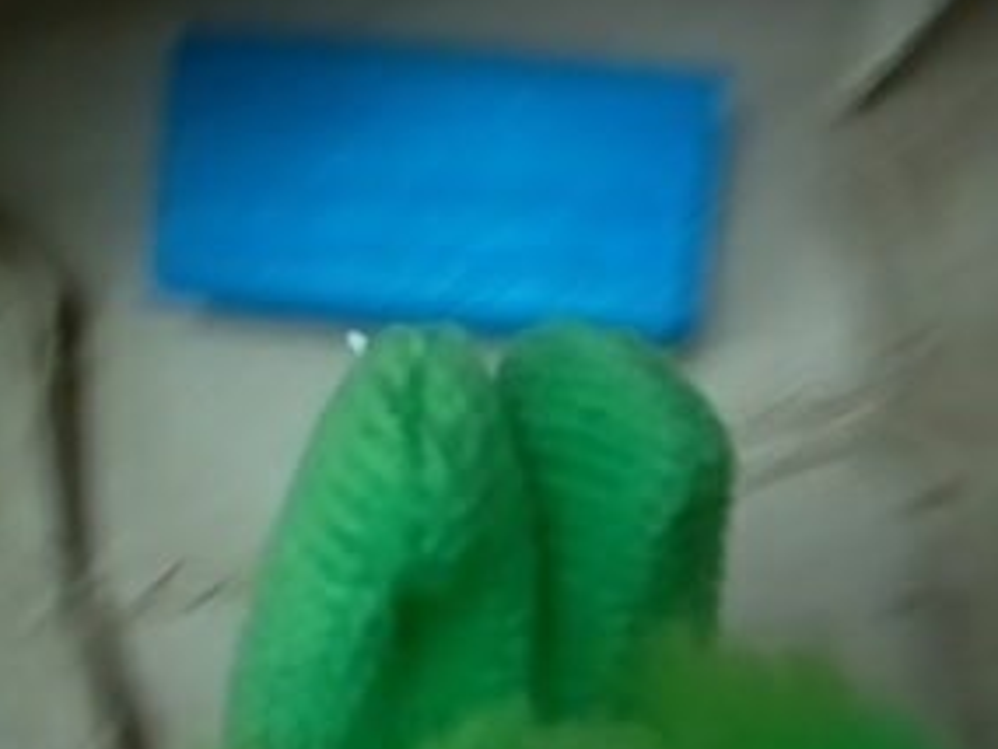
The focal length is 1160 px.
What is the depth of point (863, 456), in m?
0.14
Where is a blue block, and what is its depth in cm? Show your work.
Location: (365, 183)
Edges: (164, 164), (712, 214)
Size in the image = √((712 − 164)² + (214 − 164)²) = 550 px
True size ≈ 6.1 cm
Depth = focal length × true size ÷ size in the image = 1160 × 6.1 ÷ 550 = 12.9 cm
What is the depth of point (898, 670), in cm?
13.7
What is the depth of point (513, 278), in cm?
12.6
